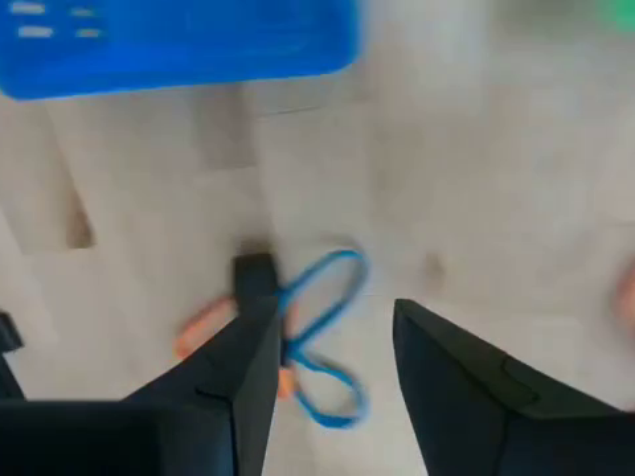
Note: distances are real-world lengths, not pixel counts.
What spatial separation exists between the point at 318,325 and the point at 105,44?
0.159 m

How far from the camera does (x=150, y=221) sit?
207 millimetres

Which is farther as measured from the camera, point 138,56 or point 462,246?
point 462,246

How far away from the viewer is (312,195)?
0.193 metres

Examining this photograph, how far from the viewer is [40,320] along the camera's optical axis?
0.242 m

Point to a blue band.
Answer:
[319, 329]

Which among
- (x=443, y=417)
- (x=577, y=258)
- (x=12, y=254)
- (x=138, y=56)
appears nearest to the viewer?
(x=443, y=417)

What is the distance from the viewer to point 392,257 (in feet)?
0.662

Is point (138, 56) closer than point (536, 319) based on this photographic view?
Yes

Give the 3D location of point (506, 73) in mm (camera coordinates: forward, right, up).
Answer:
(166, 72, 63)

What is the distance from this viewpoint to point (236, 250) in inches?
8.22

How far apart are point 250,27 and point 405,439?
22.7 centimetres

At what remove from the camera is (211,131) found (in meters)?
0.187

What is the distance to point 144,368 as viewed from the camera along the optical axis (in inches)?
9.74

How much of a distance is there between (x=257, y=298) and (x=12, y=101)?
145mm

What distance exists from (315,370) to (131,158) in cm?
14.3

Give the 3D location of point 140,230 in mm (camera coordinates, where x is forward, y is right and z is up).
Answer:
(210, -88, 4)

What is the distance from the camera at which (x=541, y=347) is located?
21.2cm
